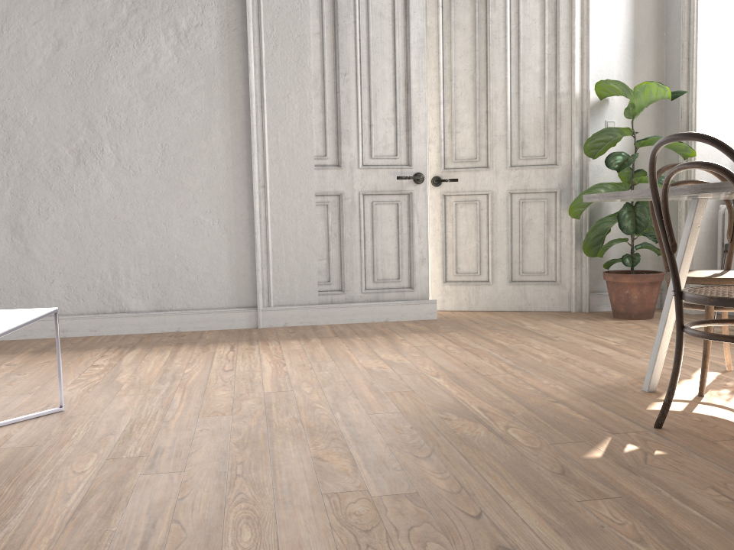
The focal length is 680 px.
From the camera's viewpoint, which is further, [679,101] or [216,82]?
[679,101]

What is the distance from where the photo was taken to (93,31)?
426 cm

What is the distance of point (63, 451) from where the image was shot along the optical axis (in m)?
2.10

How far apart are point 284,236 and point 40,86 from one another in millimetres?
1763

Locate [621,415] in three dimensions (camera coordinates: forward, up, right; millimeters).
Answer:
(2331, -487, 880)

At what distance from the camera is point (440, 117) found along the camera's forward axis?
5.07 meters

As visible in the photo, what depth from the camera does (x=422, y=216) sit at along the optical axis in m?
4.74

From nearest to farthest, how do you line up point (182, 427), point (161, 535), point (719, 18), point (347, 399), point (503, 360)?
point (161, 535) < point (182, 427) < point (347, 399) < point (503, 360) < point (719, 18)

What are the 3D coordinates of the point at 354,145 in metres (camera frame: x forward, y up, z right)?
(4.62, 0.88, -0.09)

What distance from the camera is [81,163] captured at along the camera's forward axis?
431cm

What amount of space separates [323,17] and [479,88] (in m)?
1.27

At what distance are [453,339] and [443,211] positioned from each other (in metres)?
1.48

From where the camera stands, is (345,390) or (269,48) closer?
(345,390)

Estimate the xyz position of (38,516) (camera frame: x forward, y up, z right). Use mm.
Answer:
(1628, -579, -788)

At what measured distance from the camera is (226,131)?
445 centimetres

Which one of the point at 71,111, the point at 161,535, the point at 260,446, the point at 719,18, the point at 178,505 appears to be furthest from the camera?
the point at 719,18

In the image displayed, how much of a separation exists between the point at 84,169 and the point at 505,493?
141 inches

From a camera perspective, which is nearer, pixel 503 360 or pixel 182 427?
pixel 182 427

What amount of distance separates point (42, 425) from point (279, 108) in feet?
8.91

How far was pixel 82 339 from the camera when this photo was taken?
423 centimetres

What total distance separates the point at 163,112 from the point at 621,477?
142 inches

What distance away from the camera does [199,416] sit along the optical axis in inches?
96.3

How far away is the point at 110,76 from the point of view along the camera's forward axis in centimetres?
430
